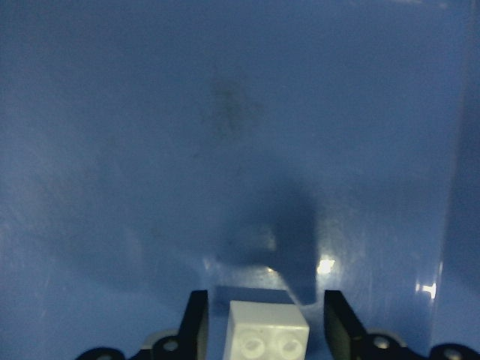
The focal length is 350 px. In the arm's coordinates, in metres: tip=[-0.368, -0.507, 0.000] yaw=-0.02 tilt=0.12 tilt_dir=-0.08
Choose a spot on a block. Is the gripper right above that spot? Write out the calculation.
Block: at (264, 331)
Going straight down, the gripper lands at: (268, 306)
Offset right in the image ≈ -0.005 m
Offset up in the image ≈ -0.005 m
Image right, in the arm's axes = (cos(yaw), sin(yaw)) = (cos(-0.02), sin(-0.02)) = (1.000, -0.020)
Image up, in the arm's axes = (-sin(yaw), cos(yaw)) = (0.020, 1.000)
Move = offset right · image right + offset up · image up = -0.005 · (1.000, -0.020) + (-0.005) · (0.020, 1.000) = (-0.005, -0.005) m
Goal = tip + move = (-0.368, -0.507) + (-0.005, -0.005) = (-0.373, -0.512) m
Distance to move = √((-0.005)² + (-0.005)²) = 0.007 m
Lined up (within 0.02 m)? 0.007 < 0.02, so yes
